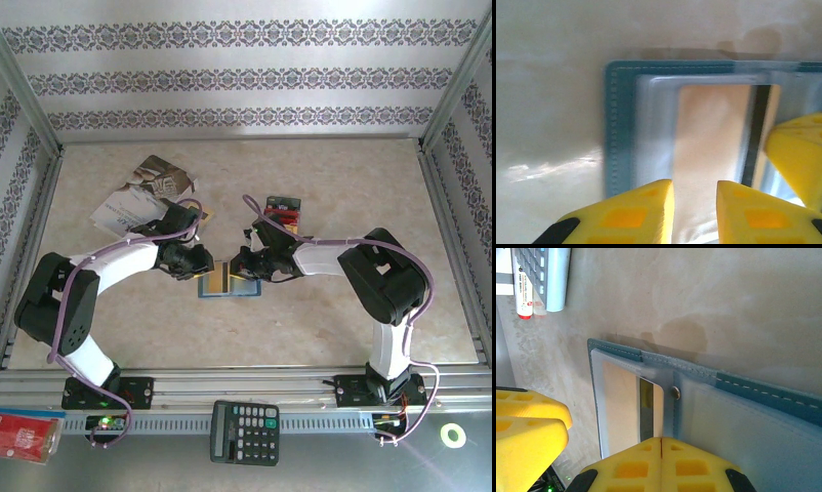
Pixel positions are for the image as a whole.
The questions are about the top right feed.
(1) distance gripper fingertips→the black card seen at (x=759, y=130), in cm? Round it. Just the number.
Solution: 5
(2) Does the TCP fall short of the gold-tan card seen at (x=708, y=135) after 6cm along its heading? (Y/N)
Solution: N
